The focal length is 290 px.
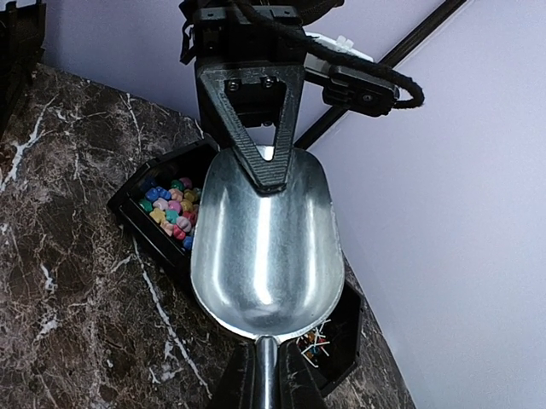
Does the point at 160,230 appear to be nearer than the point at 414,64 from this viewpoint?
Yes

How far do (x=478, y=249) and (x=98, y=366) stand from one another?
0.675 meters

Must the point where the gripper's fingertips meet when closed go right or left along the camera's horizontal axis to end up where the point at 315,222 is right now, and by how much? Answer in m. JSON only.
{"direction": "right", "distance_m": 0.024}

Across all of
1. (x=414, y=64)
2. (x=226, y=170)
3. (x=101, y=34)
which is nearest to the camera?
(x=226, y=170)

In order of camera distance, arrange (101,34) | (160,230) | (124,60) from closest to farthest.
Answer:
(160,230)
(101,34)
(124,60)

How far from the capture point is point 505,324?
42.5 cm

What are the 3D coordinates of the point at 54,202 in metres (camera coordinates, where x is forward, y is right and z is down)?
(0.270, -0.237, -0.003)

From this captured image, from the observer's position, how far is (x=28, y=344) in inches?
6.74

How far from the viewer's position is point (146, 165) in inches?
12.03

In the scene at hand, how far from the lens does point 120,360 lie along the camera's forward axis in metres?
0.225

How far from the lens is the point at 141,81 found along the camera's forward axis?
20.62 inches

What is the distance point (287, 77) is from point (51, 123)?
35.1 centimetres

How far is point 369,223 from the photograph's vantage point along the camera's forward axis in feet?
2.275

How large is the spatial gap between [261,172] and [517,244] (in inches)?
23.84

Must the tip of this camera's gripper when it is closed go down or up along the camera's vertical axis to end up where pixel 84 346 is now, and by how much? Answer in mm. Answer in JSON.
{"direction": "down", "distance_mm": 76}

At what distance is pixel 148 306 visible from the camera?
284 millimetres

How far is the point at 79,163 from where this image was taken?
0.327 meters

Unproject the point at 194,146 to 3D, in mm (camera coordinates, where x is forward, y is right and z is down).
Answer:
(389, -98, -81)

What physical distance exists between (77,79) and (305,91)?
55.1 cm

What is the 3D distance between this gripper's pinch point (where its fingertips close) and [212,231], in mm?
64

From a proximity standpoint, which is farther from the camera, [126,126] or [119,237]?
[126,126]

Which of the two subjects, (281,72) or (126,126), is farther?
(126,126)

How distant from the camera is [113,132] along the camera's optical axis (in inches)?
15.93

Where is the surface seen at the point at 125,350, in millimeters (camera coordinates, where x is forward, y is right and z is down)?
(235, -134, 140)

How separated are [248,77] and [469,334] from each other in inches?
25.52

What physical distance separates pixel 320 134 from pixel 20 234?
78.2 cm

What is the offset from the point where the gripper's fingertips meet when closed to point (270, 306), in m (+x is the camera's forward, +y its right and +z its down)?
(0.029, 0.002, -0.008)
